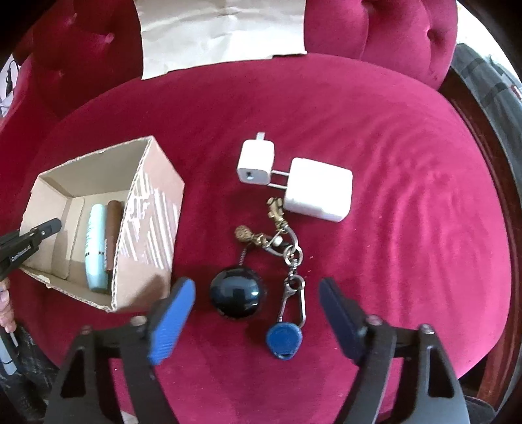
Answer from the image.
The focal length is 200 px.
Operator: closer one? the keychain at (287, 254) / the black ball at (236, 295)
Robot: the black ball
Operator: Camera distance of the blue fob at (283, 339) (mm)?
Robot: 130 mm
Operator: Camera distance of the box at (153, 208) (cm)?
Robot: 12.2 cm
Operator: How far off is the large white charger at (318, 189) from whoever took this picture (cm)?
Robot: 14.6 cm
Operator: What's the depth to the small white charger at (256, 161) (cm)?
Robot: 15.7 cm
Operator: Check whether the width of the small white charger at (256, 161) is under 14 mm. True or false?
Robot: false
